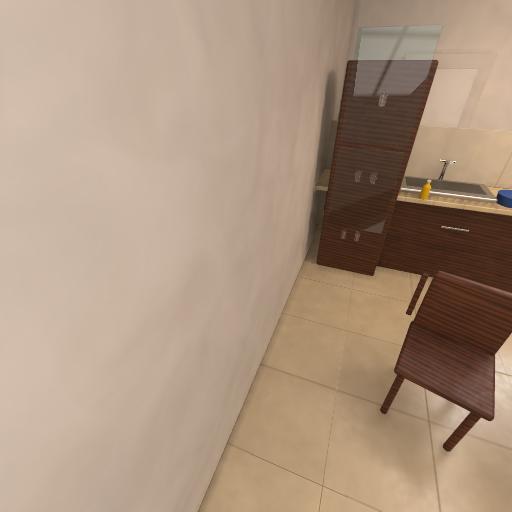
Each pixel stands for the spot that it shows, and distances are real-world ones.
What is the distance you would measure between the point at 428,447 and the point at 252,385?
1.168m

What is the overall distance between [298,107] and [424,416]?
2.188m

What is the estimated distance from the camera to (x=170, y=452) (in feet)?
3.340

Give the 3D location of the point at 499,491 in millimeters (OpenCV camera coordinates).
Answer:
(1355, 1310, 1546)

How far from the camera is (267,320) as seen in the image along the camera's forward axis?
6.996 feet

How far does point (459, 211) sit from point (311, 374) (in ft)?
6.905

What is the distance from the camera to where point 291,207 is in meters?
2.109

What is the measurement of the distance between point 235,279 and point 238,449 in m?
1.163

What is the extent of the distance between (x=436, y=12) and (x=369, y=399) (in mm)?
3769

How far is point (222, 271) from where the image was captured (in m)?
1.126

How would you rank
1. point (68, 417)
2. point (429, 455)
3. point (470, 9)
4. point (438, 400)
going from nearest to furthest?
point (68, 417) → point (429, 455) → point (438, 400) → point (470, 9)

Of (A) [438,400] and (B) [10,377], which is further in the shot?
(A) [438,400]

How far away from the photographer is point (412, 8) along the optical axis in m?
2.894

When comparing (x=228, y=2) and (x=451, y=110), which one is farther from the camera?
(x=451, y=110)

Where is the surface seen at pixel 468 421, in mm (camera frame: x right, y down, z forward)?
(1164, 906, 1522)

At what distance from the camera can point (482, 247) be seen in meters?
2.767

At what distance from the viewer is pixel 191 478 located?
128.0cm

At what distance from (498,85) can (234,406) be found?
406.4cm

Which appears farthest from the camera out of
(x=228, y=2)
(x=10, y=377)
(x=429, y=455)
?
(x=429, y=455)

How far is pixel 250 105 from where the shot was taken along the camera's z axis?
1052 mm

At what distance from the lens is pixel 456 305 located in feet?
5.496

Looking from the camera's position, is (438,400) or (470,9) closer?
(438,400)

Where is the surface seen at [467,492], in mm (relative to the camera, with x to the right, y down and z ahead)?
(1173, 1312, 1542)
